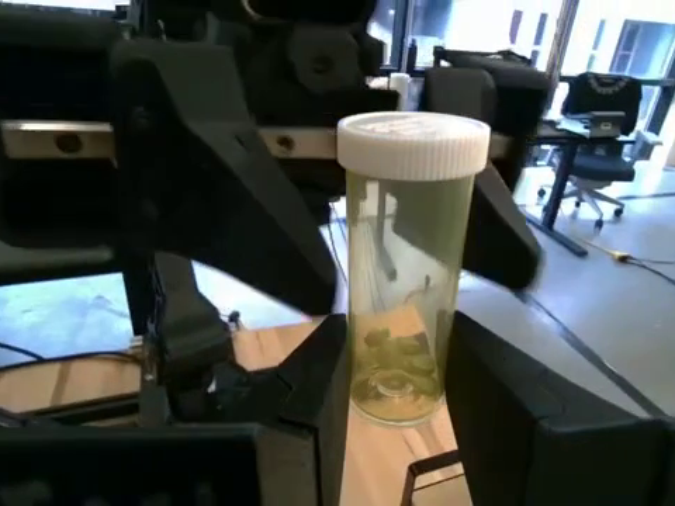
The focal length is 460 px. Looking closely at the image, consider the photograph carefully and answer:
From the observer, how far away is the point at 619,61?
440.8 cm

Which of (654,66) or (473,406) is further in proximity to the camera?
(654,66)

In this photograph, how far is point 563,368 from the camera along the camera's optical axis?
78.85 inches

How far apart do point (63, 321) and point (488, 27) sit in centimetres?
375.6

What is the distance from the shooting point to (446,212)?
8.5 centimetres

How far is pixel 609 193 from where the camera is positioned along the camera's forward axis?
3969mm

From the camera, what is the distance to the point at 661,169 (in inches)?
185.86

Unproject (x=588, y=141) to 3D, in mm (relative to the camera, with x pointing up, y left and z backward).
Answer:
(694, -1560, -2750)

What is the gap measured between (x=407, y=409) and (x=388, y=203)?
0.159 ft

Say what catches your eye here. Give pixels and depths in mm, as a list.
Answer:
- cap [414,146]: 77 mm
- yellowish-green medicine bottle [409,267]: 89 mm

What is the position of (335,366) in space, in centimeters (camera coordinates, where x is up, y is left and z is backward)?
(-1.9, 0.0, -7.7)

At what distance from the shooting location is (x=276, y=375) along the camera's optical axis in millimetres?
74

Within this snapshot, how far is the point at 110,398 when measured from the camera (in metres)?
0.585

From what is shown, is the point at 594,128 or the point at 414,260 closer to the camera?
the point at 414,260

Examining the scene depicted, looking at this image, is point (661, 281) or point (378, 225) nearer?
point (378, 225)

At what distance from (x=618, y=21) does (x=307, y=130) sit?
533.0 centimetres

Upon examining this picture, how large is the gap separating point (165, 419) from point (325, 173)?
19.69 inches

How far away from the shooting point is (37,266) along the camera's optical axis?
783mm
